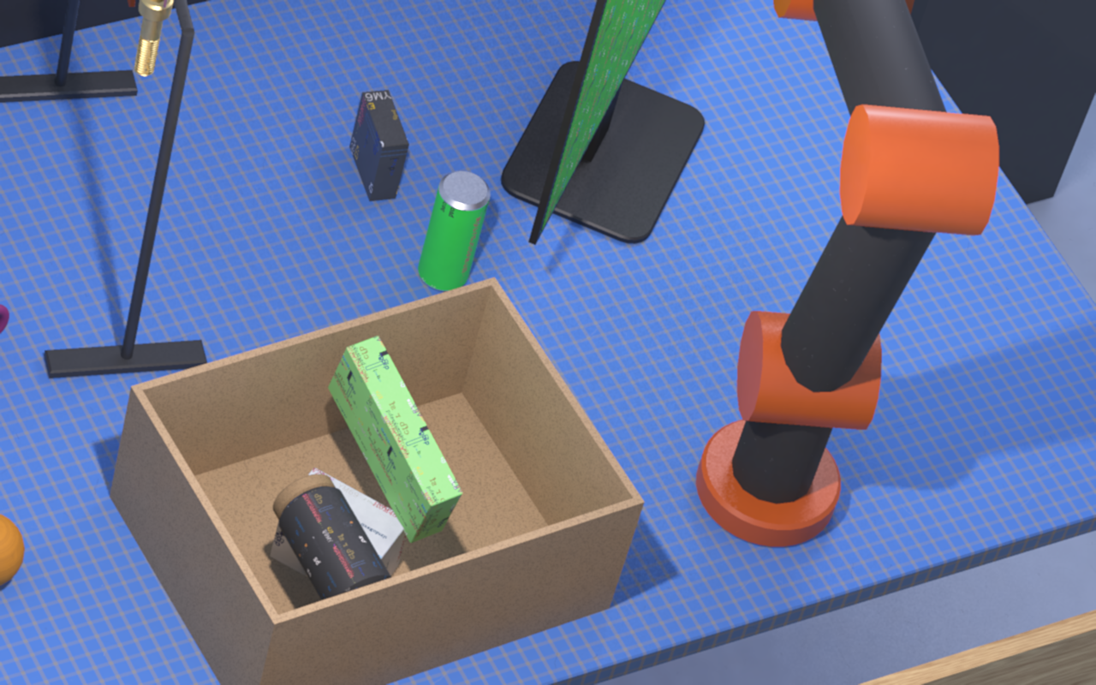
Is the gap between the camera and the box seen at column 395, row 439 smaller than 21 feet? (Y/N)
Y.

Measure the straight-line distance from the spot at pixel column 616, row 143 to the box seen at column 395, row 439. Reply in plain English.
The 3D distance between the spot at pixel column 616, row 143 and the box seen at column 395, row 439 comes to 2.2 feet.

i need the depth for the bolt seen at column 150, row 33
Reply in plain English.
In this image, the depth of the bolt seen at column 150, row 33 is roughly 14.5 feet.

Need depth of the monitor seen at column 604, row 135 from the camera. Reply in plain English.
The depth of the monitor seen at column 604, row 135 is 16.3 feet.

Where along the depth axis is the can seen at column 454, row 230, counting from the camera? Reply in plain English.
Looking through the camera, the can seen at column 454, row 230 is about 15.5 feet away.

